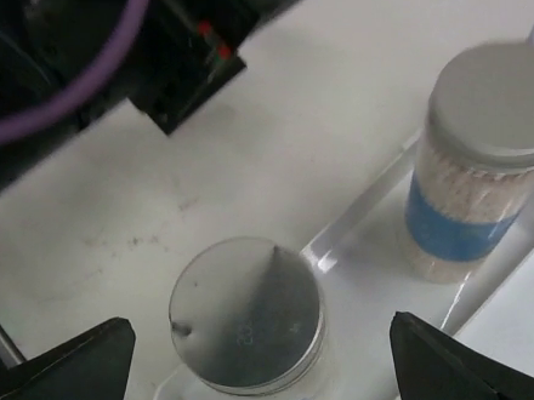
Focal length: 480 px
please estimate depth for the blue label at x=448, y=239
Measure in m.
about 0.254 meters
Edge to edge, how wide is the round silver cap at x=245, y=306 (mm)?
about 55 millimeters
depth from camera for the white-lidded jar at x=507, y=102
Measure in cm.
about 19.0 centimeters
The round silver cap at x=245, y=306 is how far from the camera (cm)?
about 17.3 centimeters
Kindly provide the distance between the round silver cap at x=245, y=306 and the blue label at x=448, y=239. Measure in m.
about 0.134 meters
